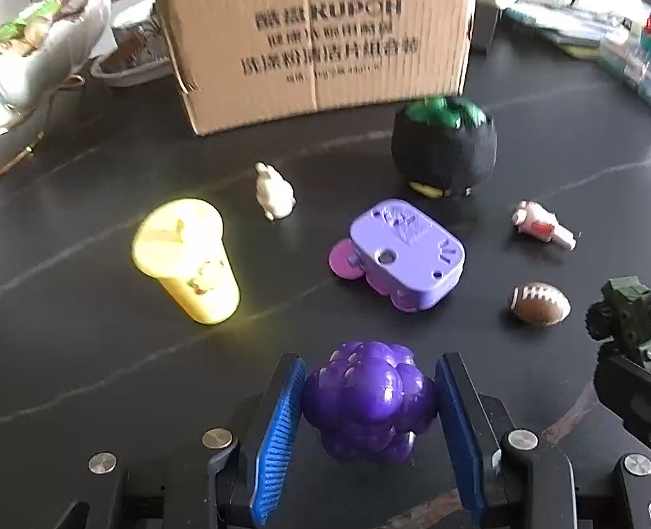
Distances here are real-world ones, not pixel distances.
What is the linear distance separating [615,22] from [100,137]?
2.258ft

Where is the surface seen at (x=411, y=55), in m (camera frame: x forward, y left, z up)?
(0.275, -0.064, 0.165)

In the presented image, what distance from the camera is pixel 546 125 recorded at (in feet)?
0.92

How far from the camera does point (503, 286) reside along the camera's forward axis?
196 millimetres

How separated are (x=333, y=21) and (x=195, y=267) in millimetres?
201

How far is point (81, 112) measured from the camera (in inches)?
15.30

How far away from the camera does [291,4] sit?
228 millimetres

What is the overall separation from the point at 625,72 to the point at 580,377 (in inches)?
15.70

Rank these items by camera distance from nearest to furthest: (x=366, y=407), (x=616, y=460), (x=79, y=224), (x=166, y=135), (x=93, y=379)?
(x=366, y=407) → (x=616, y=460) → (x=93, y=379) → (x=79, y=224) → (x=166, y=135)

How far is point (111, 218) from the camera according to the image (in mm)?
261

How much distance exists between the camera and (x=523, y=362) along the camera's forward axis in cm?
17.0

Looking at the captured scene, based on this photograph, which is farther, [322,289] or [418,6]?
[418,6]

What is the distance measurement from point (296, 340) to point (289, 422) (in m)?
0.09

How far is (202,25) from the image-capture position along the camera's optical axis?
0.23 m

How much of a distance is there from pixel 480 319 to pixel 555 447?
123 millimetres

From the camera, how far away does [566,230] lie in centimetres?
20.1

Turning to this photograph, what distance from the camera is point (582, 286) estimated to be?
0.621 ft

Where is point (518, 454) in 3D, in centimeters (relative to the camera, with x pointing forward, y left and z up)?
(6.8, -3.9, -4.0)

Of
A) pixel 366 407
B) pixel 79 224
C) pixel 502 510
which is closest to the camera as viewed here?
pixel 502 510

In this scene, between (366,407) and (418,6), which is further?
(418,6)

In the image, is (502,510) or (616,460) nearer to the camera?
(502,510)

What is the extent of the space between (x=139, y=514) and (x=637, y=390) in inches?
5.58

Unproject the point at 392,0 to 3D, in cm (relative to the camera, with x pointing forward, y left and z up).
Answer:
(23.4, -4.3, 18.8)
